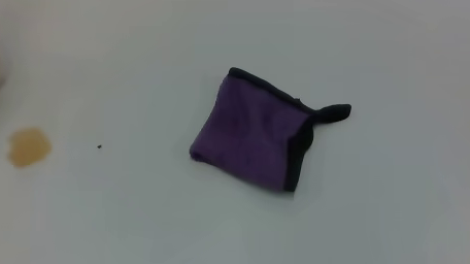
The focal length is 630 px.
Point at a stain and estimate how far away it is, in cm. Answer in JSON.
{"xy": [29, 142], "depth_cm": 59.8}
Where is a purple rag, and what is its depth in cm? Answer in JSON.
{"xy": [256, 134], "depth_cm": 59.8}
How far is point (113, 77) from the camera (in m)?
0.641
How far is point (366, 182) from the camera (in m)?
0.582
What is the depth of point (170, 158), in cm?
59.2
